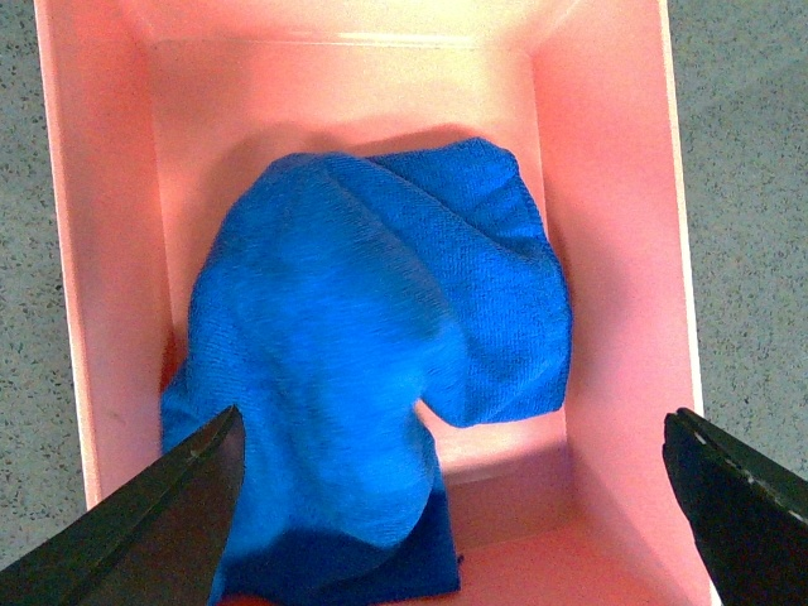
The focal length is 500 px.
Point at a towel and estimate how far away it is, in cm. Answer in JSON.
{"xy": [366, 287], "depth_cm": 20.5}
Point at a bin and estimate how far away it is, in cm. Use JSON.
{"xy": [174, 97], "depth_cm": 26.0}
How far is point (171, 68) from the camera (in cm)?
25.8
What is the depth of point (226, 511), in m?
0.093
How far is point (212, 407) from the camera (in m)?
0.224
